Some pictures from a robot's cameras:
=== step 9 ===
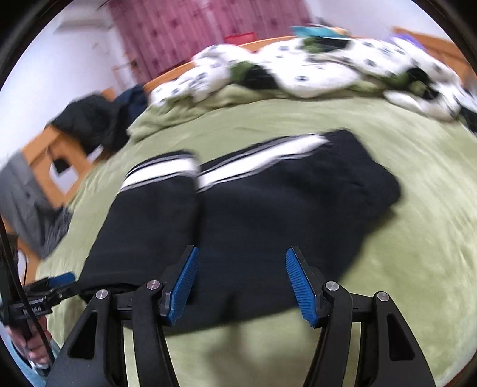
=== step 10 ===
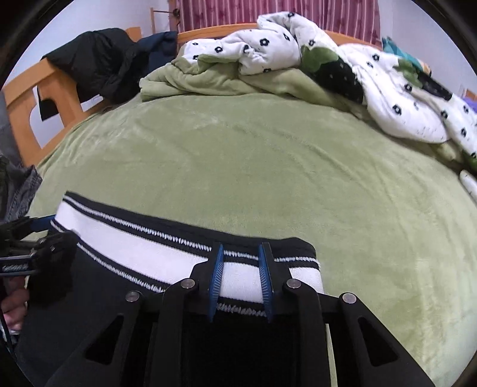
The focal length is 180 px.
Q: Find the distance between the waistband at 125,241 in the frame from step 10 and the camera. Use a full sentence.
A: From where the picture was taken, the waistband at 125,241 in the frame from step 10 is about 13.6 cm away.
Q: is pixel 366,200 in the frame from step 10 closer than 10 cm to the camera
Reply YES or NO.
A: NO
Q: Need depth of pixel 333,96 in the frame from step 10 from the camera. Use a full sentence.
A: From where the picture was taken, pixel 333,96 in the frame from step 10 is about 38.4 cm away.
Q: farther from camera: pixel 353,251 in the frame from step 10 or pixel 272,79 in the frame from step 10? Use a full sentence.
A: When pixel 353,251 in the frame from step 10 and pixel 272,79 in the frame from step 10 are compared by camera distance, the farther is pixel 272,79 in the frame from step 10.
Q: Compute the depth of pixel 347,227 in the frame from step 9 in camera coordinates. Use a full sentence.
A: Looking through the camera, pixel 347,227 in the frame from step 9 is about 16.8 cm away.
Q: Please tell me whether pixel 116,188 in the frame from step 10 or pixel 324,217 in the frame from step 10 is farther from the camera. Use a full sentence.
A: Between pixel 116,188 in the frame from step 10 and pixel 324,217 in the frame from step 10, the greater distance from the camera belongs to pixel 116,188 in the frame from step 10.
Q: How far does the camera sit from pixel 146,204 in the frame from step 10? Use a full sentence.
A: The estimated depth of pixel 146,204 in the frame from step 10 from the camera is 21.2 cm.
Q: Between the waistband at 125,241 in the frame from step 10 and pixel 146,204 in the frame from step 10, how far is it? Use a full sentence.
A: Measured point to point, pixel 146,204 in the frame from step 10 and the waistband at 125,241 in the frame from step 10 are 8.5 cm apart.
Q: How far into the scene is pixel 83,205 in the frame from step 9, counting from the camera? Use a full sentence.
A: Pixel 83,205 in the frame from step 9 appears at a camera distance of 49.9 cm.
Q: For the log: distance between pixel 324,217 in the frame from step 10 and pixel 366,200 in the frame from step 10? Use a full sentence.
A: The distance from pixel 324,217 in the frame from step 10 to pixel 366,200 in the frame from step 10 is 7.6 cm.
